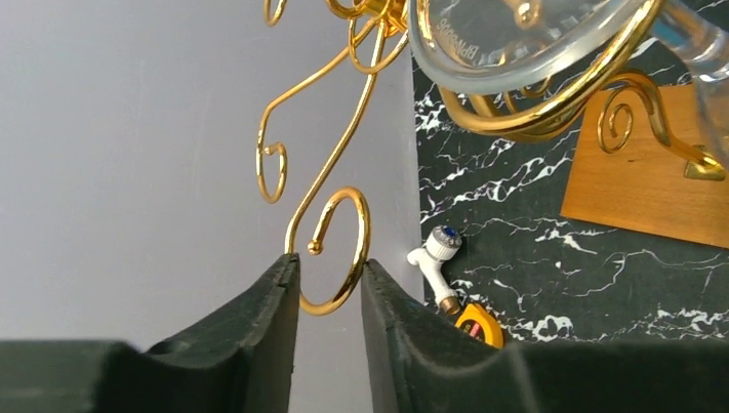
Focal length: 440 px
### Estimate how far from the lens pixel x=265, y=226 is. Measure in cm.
50.6 centimeters

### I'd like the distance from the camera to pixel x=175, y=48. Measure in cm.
49.5 centimeters

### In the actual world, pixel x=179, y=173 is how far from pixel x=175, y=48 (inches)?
5.9 inches

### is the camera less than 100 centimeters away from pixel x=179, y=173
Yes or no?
yes

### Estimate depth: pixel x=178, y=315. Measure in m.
0.430 meters

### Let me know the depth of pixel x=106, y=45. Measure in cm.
45.3 centimeters

